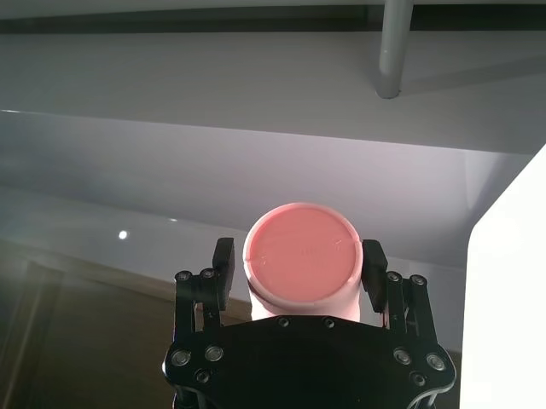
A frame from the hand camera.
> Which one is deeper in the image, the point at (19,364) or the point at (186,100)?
the point at (19,364)
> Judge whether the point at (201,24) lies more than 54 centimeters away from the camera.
yep
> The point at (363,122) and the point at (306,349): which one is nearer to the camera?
the point at (306,349)
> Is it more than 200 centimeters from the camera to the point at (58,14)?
nope
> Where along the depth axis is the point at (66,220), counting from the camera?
133.3 centimeters
